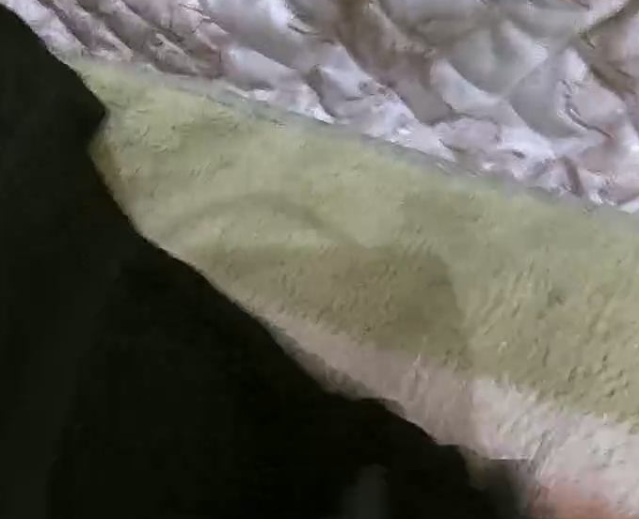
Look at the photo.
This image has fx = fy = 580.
depth of point [100, 84]
=> Roughly 22.1 cm
Where along the depth axis is point [595, 466], counting from the camera?
=> Roughly 11.2 cm
depth from camera for point [572, 358]
=> Roughly 13.1 cm
What's the distance between point [386, 264] and point [572, 358]?
=> Roughly 5.7 cm
How far is point [145, 217] from me, looking through this camera?
=> Roughly 17.9 cm
What is the distance between the camera and point [489, 115]?
=> Roughly 19.6 cm
